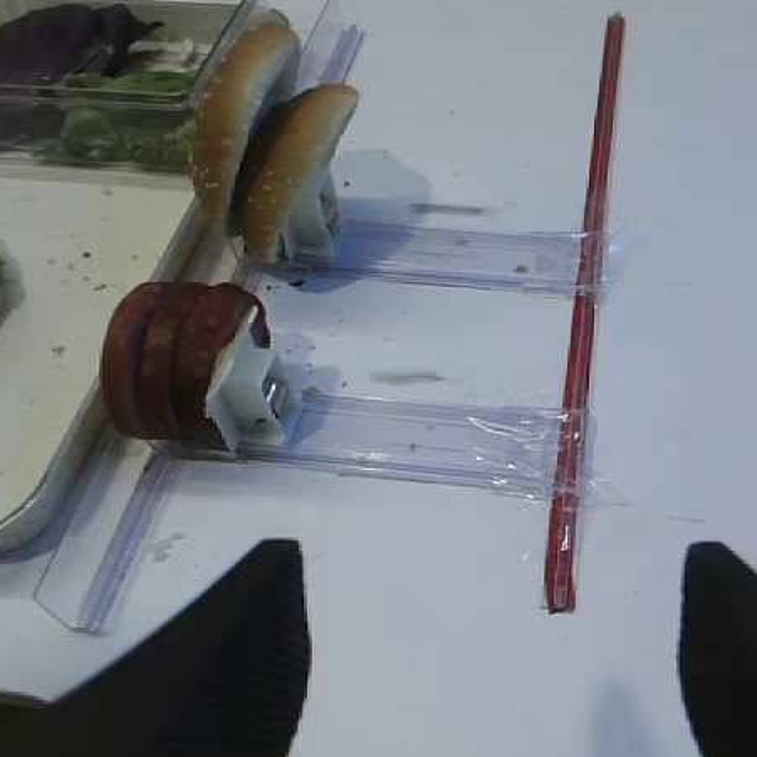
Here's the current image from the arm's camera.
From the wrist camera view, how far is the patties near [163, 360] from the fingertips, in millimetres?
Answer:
Something like 222 mm.
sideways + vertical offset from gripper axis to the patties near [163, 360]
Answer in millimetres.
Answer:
It's 120 mm left and 30 mm down in the gripper's frame.
